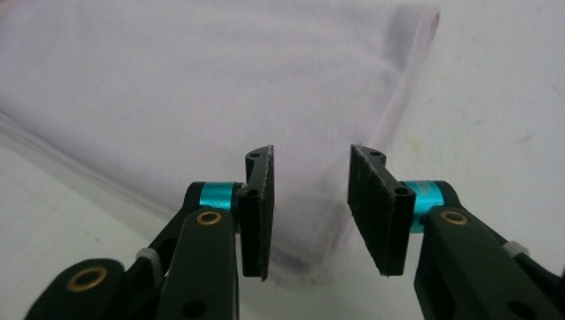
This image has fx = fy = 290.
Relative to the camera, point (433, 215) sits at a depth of 2.7 inches.
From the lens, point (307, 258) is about 5.1 inches away.
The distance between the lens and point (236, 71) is 8.1 inches.
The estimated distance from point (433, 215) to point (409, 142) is 3.7 inches.
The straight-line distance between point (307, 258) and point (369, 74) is 4.8 inches.
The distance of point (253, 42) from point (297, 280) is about 6.8 inches.
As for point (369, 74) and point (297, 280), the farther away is point (369, 74).
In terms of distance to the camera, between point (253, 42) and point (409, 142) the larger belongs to point (253, 42).
